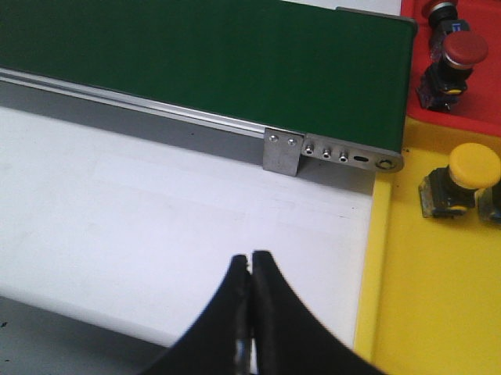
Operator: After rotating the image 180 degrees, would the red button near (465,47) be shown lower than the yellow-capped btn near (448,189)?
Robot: Yes
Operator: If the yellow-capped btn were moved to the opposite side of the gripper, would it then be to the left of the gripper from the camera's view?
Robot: Yes
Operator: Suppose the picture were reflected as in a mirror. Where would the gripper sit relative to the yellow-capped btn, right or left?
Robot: Right
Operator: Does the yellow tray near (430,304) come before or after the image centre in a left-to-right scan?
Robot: After
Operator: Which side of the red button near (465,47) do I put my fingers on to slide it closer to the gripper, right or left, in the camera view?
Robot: Right
